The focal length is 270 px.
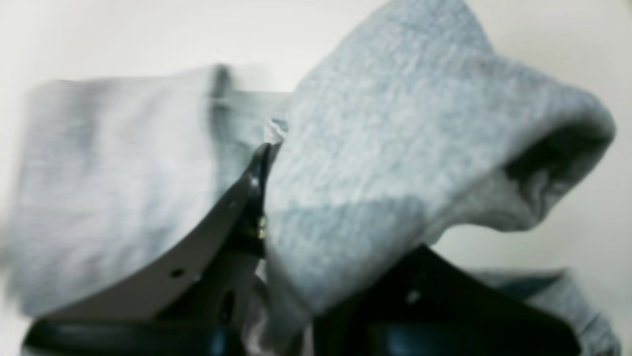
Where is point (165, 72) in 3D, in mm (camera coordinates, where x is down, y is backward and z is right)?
(-86, -218, -122)

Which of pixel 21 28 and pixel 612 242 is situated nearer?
pixel 612 242

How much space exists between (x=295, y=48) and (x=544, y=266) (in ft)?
0.76

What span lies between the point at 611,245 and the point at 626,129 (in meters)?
0.08

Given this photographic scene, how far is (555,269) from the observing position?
175 millimetres

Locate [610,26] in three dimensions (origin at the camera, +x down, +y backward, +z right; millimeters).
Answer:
(-103, -179, 200)

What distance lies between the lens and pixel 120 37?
0.22m

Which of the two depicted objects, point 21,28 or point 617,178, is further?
point 21,28

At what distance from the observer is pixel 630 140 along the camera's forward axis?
0.571 feet

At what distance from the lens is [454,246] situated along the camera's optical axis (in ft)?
0.60

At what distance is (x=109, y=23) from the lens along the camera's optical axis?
22.6 centimetres

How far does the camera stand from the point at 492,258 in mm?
180

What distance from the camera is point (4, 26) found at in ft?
0.79

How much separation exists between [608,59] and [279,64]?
0.23 metres

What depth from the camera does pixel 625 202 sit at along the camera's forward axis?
0.17 metres

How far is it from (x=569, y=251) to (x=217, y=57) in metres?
0.29

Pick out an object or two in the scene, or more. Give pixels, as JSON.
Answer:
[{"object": "T-shirt", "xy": [395, 148]}]
